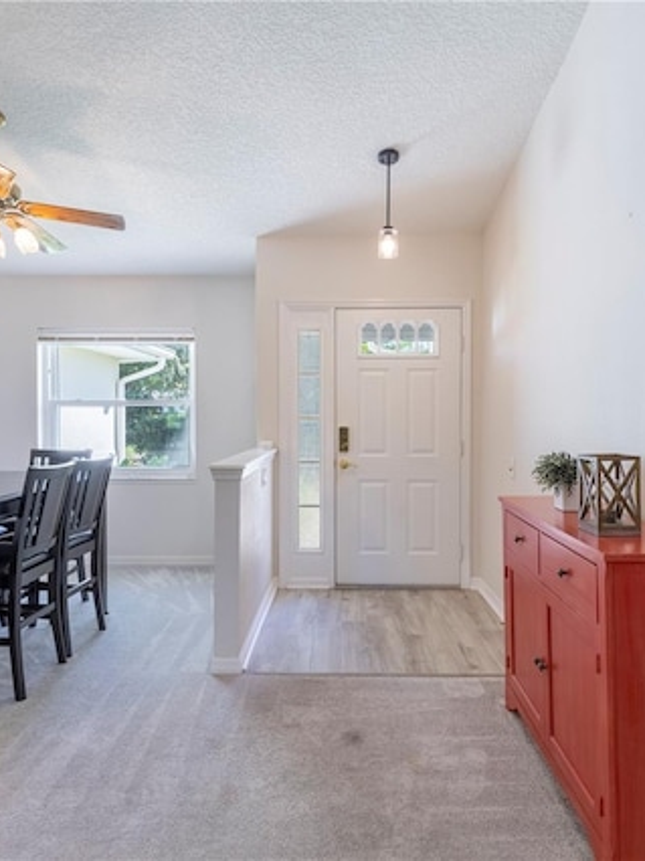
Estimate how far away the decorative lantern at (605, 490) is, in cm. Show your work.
Opposite edges: (609, 453), (609, 536)
Real size ≈ 24.1 cm
Size in pixels = 536 - 453 = 83 px
Focal length ≈ 530 px
Depth = focal length · real size / size in pixels = 530 · 24.1 / 83 = 153.9 cm
